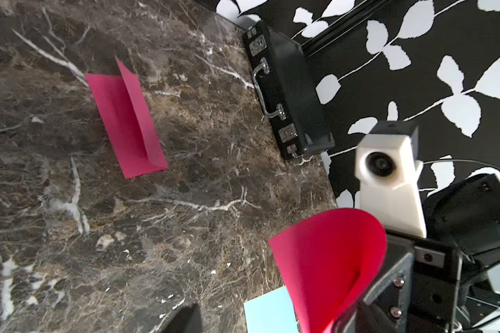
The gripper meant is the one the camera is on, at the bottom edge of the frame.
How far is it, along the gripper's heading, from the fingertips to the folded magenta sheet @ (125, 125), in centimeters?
22.9 centimeters

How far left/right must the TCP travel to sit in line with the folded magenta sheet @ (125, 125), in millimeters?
179 millimeters to the left

